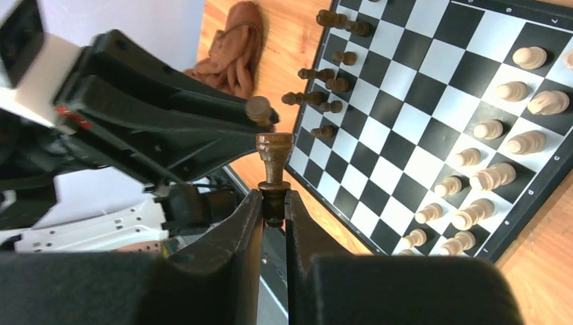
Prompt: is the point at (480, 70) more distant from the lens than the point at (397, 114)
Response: No.

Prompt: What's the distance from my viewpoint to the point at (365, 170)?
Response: 37.1 centimeters.

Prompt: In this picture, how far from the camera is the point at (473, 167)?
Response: 27.9 centimeters.

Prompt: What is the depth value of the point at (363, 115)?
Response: 36.4 centimeters.

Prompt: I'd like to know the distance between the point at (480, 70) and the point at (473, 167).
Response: 8.2 centimeters.

